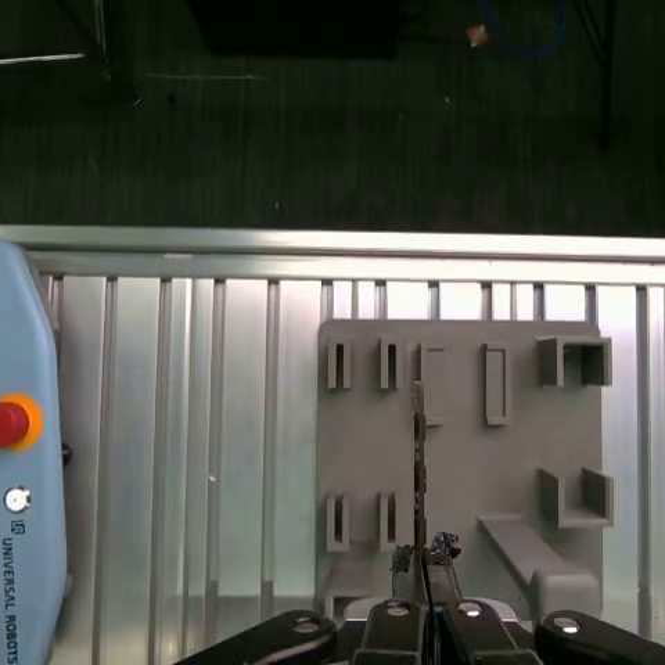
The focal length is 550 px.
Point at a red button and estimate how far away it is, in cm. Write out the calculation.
Location: (2, 423)
Edges: (1, 402), (1, 448)
Size in the image = 448 − 402 = 46 px
True size ≈ 2.8 cm
Distance from the camera = focal length × true size / size in the image = 550 × 2.8 / 46 = 33.5 cm
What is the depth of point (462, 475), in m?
0.396
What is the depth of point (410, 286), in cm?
40.9
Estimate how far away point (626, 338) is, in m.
0.413
